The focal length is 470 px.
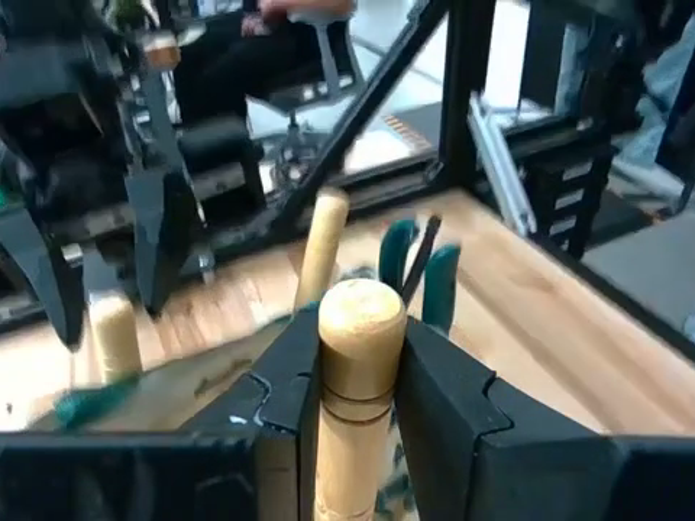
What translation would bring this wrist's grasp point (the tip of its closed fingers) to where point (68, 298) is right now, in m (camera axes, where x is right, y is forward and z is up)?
(-0.141, 0.113, 0.001)

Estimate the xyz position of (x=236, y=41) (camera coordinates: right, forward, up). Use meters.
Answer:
(-0.405, 1.683, 0.800)

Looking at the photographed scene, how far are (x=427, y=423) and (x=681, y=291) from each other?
5.748 feet

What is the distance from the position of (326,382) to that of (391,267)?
152 millimetres

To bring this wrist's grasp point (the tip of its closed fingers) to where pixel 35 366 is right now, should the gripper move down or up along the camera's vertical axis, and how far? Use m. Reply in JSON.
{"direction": "down", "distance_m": 0.075}

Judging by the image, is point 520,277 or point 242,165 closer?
point 242,165

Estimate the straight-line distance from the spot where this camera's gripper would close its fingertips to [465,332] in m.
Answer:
0.309

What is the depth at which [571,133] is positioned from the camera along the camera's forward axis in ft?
2.034

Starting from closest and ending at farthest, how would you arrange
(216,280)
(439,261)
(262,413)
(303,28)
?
(262,413) → (439,261) → (216,280) → (303,28)

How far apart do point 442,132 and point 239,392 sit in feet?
1.654

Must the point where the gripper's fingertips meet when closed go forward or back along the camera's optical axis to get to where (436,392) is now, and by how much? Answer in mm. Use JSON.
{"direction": "back", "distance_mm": 34}

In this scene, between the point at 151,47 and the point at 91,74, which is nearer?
the point at 91,74

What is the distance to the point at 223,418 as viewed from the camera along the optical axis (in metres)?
0.061

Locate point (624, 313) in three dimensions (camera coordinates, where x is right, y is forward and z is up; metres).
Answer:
(0.231, 0.408, -0.044)

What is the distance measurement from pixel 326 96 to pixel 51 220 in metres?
1.829

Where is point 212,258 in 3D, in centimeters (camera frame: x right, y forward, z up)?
(-13.6, 46.2, 0.2)

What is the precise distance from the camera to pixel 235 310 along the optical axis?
43.6 cm

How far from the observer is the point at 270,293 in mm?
451

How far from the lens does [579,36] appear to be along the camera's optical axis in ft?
2.054

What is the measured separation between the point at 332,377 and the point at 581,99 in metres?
0.671

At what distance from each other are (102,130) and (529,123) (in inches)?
22.03

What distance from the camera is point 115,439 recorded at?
35 millimetres

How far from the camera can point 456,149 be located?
535mm

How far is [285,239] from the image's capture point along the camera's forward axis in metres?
0.503

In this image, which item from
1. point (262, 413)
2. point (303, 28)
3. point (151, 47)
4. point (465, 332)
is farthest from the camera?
point (303, 28)

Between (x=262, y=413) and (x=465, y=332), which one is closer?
(x=262, y=413)

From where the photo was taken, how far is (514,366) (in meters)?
0.371
